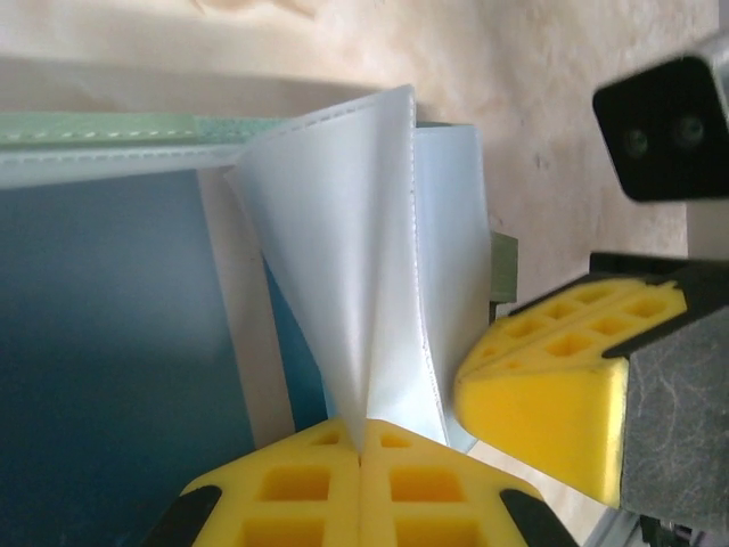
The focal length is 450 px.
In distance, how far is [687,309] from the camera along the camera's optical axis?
0.340 feet

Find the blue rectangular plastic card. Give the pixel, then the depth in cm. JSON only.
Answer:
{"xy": [114, 365], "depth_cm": 6.5}

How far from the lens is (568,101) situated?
0.774 ft

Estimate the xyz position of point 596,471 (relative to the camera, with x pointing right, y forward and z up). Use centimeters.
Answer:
(5.3, 9.8, -4.3)

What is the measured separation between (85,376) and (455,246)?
3.30 inches

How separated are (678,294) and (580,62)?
18.6 centimetres

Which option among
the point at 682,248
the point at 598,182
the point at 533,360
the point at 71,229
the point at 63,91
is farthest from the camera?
the point at 682,248

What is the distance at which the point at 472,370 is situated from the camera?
11.7 centimetres

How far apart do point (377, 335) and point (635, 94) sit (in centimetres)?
11.4

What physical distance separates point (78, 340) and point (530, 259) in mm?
191

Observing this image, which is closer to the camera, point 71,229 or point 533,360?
point 71,229

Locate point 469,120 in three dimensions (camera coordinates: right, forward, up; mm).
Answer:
(45, 177, 62)

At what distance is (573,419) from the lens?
3.90 inches

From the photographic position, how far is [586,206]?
25.1 cm

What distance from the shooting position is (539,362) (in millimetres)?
107

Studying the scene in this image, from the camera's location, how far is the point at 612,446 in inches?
3.80

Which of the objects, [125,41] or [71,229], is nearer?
[71,229]

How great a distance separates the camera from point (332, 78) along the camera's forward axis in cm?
13.1
